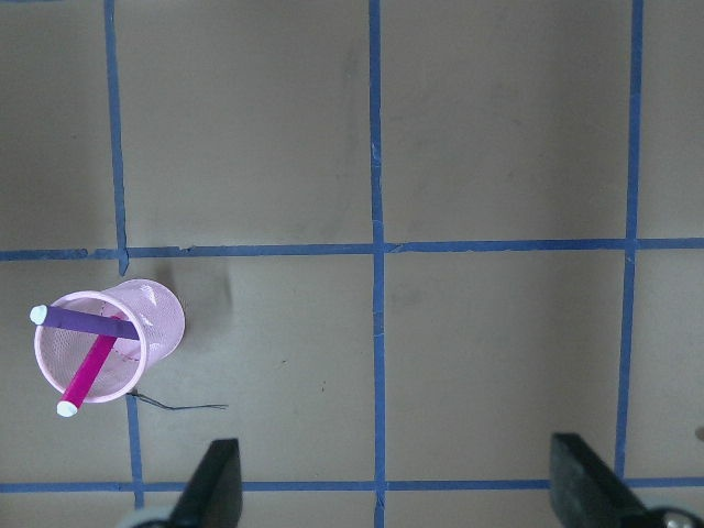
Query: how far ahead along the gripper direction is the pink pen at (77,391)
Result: Roughly 0.223 m.
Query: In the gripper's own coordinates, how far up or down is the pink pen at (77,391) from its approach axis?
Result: Down: 0.064 m.
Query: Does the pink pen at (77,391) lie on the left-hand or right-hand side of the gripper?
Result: Left.
